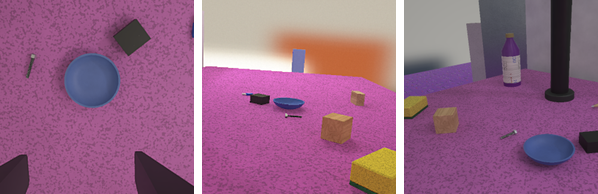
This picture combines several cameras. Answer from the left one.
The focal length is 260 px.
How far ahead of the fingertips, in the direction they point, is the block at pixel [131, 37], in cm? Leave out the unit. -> 28.1
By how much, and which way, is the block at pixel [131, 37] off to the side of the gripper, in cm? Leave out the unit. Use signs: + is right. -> +6.5
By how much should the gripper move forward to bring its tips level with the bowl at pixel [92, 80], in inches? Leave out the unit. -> 12.1
